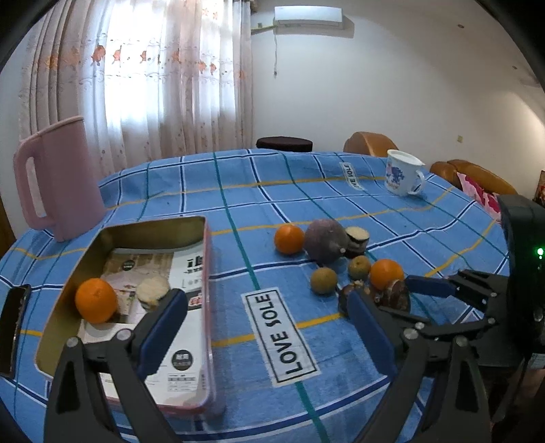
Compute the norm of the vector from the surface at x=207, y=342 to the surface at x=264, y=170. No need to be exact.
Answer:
38 centimetres
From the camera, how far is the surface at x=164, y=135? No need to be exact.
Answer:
116 centimetres
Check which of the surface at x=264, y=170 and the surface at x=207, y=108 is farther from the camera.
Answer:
The surface at x=207, y=108
